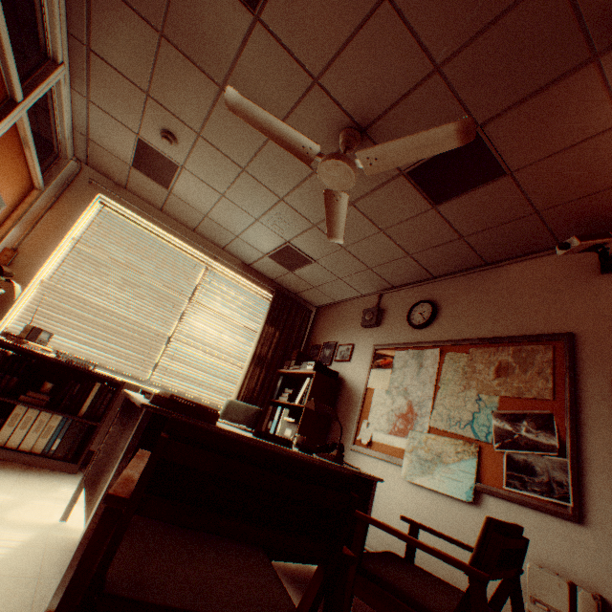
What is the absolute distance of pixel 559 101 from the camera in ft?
6.60

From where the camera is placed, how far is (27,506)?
92.6 inches

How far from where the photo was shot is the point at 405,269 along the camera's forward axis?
13.7ft

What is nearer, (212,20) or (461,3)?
(461,3)

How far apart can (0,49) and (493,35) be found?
332cm

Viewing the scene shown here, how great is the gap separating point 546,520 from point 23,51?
19.9 ft

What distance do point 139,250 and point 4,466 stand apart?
2991 mm

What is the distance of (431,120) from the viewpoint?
7.73 ft

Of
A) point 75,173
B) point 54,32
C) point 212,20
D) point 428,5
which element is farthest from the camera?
point 75,173

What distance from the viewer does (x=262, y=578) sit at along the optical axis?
1.13 m

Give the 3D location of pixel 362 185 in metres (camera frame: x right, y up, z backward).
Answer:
(0.58, 1.23, -3.12)

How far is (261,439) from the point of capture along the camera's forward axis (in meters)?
2.23

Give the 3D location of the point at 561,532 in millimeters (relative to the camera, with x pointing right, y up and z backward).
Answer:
(1794, -1586, -2146)

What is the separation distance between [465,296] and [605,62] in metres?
2.30

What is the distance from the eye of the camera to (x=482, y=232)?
320 cm

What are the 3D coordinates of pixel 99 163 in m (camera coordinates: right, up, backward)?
(-2.81, 1.95, -4.18)

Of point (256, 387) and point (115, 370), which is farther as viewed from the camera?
point (256, 387)

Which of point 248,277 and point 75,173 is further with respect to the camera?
point 248,277

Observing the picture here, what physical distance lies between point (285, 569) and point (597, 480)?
2.61 meters

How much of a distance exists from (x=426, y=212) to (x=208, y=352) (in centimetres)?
385

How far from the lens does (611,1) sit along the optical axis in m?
1.57

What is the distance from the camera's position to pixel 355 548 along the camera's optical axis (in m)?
1.70

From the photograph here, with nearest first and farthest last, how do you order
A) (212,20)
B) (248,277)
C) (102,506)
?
(102,506), (212,20), (248,277)
